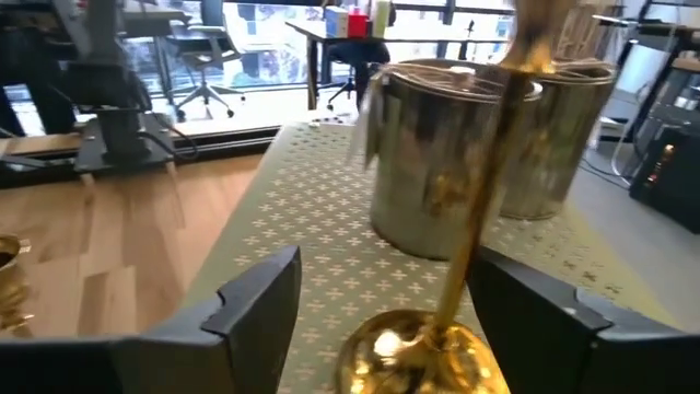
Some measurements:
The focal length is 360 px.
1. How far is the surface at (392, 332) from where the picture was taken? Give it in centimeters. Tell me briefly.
It's about 13.6cm away.
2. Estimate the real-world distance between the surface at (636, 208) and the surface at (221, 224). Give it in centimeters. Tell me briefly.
Roughly 270.8cm.
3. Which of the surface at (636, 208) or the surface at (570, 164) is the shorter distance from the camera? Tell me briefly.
The surface at (570, 164), I think.
